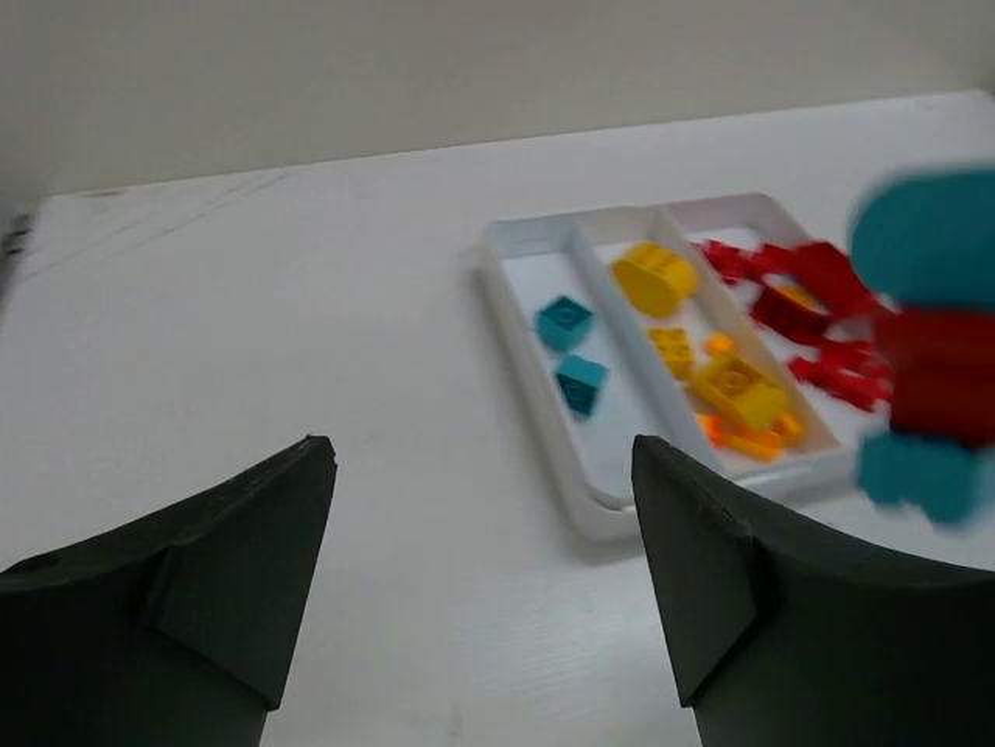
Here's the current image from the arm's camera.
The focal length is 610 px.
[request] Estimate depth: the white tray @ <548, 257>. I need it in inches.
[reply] 20.4 in
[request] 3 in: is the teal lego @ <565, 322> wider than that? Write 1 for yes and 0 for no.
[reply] 0
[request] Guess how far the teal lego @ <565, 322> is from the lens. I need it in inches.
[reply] 17.2 in
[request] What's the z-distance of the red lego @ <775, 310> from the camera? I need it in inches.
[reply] 18.2 in
